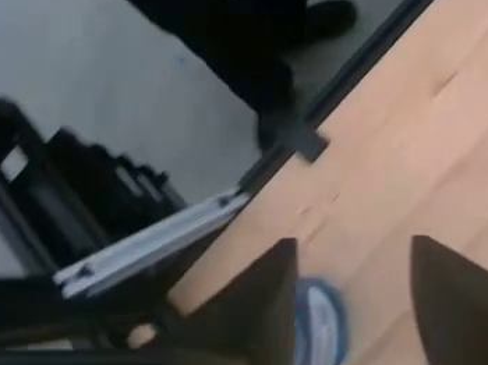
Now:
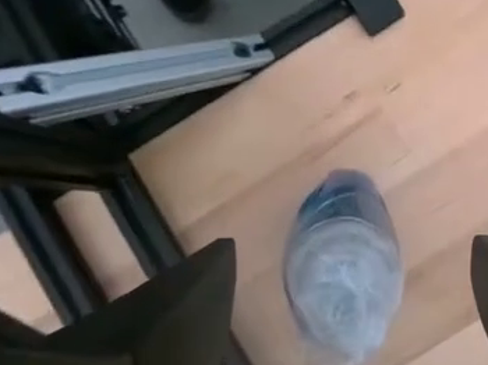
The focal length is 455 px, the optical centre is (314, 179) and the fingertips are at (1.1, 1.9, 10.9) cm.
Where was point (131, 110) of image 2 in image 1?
[159, 263]
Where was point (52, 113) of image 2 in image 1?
[99, 287]
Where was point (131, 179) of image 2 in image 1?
[169, 310]
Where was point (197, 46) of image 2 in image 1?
[194, 208]
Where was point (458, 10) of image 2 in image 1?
[367, 127]
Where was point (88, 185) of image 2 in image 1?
[145, 321]
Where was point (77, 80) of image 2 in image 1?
[112, 260]
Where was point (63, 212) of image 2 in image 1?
[133, 345]
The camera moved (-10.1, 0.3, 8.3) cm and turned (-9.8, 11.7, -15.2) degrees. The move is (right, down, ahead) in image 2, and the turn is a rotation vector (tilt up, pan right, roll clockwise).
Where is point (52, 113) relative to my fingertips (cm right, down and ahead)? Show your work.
In image 1: (99, 287)
Lens distortion: small
With the camera's turn undone = (99, 287) rotated by (9.8, -11.7, 15.2) degrees = (-37, 137)
Parallax in x = -37 - 52 = -89 px
Pixels from centre = -37 - 314 = -351 px
Depth = (focal length * move right - pixels from centre * move ahead) / parallax = (455 * (-10.1) - (-351) * 8.3) / (-89) = (-4595.5 - (-2913.3)) / (-89) = -1682.2 / (-89) = 18.9 cm
Right of the camera = (x - centre x) * depth / focal length = (52 - 314) * 18.9 / 455 = -10.9 cm
Down from the camera = (y - centre y) * depth / focal length = (113 - 179) * 18.9 / 455 = -2.7 cm
From the fingertips = (right, down, depth) - fingertips = (-10.9, -2.7, 18.9) - (1.1, 1.9, 10.9) = (-12.0, -4.6, 8.0) cm
If I closed now, would that point be between the fingertips? no
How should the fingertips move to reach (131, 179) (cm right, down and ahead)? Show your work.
In image 1: (169, 310)
Lens distortion: small
With the camera's turn undone = (169, 310) rotated by (9.8, -11.7, 15.2) degrees = (43, 180)
Parallax in x = 43 - 131 = -88 px
Pixels from centre = 43 - 314 = -271 px
Depth = (focal length * move right - pixels from centre * move ahead) / parallax = (455 * (-10.1) - (-271) * 8.3) / (-88) = (-4595.5 - (-2249.3)) / (-88) = -2346.2 / (-88) = 26.7 cm
Right of the camera = (x - centre x) * depth / focal length = (131 - 314) * 26.7 / 455 = -10.7 cm
Down from the camera = (y - centre y) * depth / focal length = (179 - 179) * 26.7 / 455 = 0.0 cm
From the fingertips = (right, down, depth) - fingertips = (-10.7, 0.0, 26.7) - (1.1, 1.9, 10.9) = (-11.8, -1.9, 15.8) cm
If I closed now, would that point be between the fingertips? no
